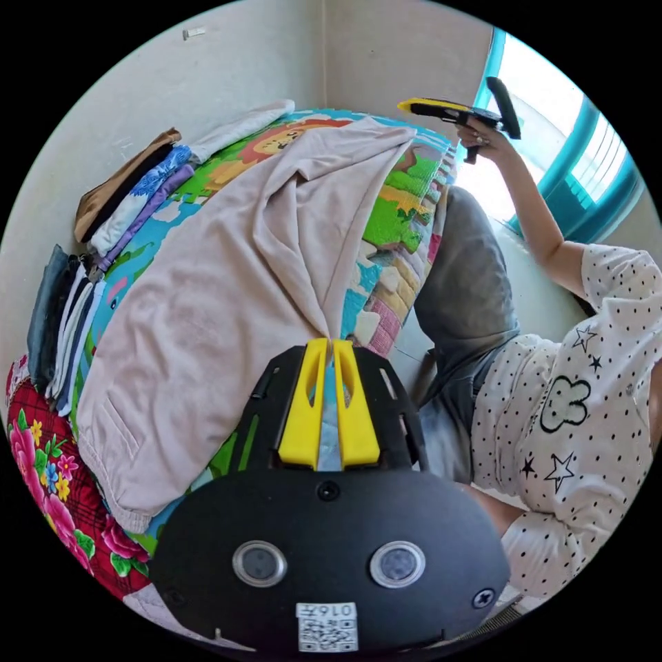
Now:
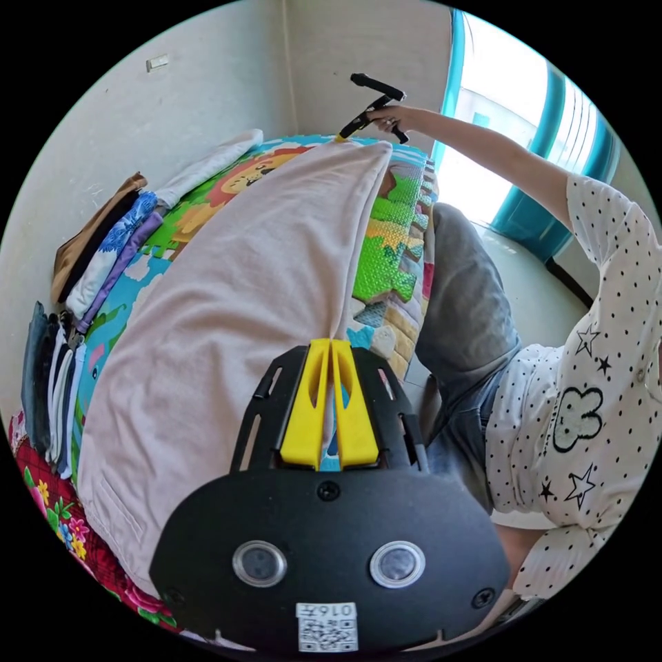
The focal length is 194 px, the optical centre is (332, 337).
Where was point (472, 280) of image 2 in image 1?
[476, 257]
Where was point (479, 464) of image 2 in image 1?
[466, 430]
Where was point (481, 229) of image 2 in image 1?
[498, 225]
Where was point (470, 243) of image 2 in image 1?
[479, 224]
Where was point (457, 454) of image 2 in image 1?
[446, 417]
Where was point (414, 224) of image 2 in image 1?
[427, 197]
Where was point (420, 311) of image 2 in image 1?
[424, 270]
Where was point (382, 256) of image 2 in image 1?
[395, 216]
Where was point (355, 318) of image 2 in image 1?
[367, 258]
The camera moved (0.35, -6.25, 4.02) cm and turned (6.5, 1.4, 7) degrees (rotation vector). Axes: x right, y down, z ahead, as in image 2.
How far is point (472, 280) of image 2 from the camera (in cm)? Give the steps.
Same point in image 1: (476, 257)
Lens distortion: too large to triangulate
Depth by eye ≈ 34.5 cm
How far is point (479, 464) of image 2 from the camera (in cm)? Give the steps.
Same point in image 1: (466, 430)
Lens distortion: too large to triangulate
Depth by eye ≈ 28.3 cm
